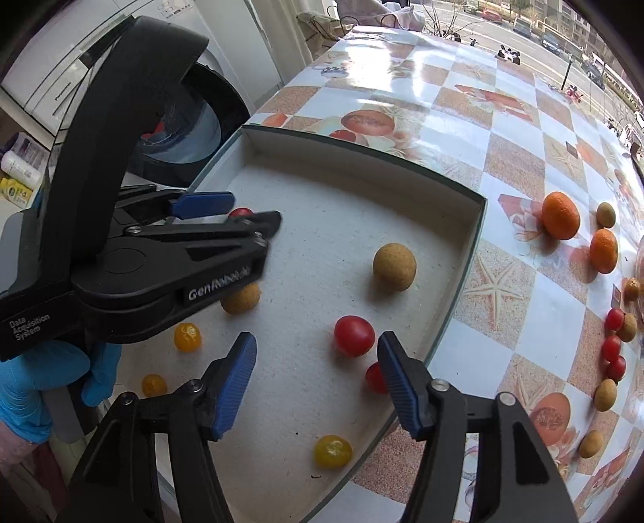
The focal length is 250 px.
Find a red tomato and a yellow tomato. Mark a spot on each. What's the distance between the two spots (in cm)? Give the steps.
Red tomato: pixel (354, 334), depth ~ 13.0 cm
Yellow tomato: pixel (332, 451), depth ~ 11.4 cm
Difference in the image plane ~ 6.8 cm
Depth difference = 13.0 - 11.4 = 1.6 cm
Distance = sqrt(difference in the image plane**2 + depth difference**2) = sqrt(6.8**2 + 1.6**2) = 7.0 cm
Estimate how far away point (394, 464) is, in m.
0.118
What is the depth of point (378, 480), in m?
0.116
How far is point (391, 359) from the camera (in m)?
0.095
